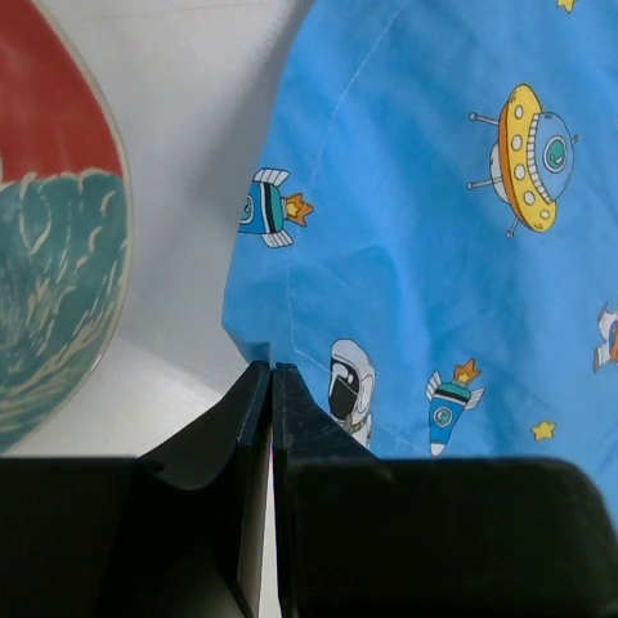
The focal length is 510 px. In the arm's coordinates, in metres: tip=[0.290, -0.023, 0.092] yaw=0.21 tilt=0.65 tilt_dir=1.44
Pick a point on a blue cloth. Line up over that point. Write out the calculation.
Blue cloth: at (465, 247)
Spot straight below the gripper: (236, 310)
Error right in the image ≈ 0.107 m
Error up in the image ≈ 0.022 m
Image right, in the arm's axes = (cos(yaw), sin(yaw)) = (cos(0.21), sin(0.21)) = (0.978, 0.208)
Image up, in the arm's axes = (-sin(yaw), cos(yaw)) = (-0.208, 0.978)
Move = error right · image right + error up · image up = 0.107 · (0.978, 0.208) + 0.022 · (-0.208, 0.978) = (0.100, 0.044) m
New position = tip + move = (0.290, -0.023) + (0.100, 0.044) = (0.390, 0.021) m
Length of the move = √(0.100² + 0.044²) = 0.109 m
Lined up to begin with (within 0.02 m)? 0.109 ≥ 0.02, so no
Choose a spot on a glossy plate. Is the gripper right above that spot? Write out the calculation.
Glossy plate: at (1, 205)
Spot straight below the gripper: (236, 310)
Error right in the image ≈ -0.083 m
Error up in the image ≈ 0.046 m
Image right, in the arm's axes = (cos(yaw), sin(yaw)) = (cos(0.21), sin(0.21)) = (0.978, 0.208)
Image up, in the arm's axes = (-sin(yaw), cos(yaw)) = (-0.208, 0.978)
Move = error right · image right + error up · image up = -0.083 · (0.978, 0.208) + 0.046 · (-0.208, 0.978) = (-0.091, 0.028) m
New position = tip + move = (0.290, -0.023) + (-0.091, 0.028) = (0.199, 0.005) m
Length of the move = √((-0.091)² + 0.028²) = 0.095 m
Lined up (within 0.02 m)? 0.095 ≥ 0.02, so no
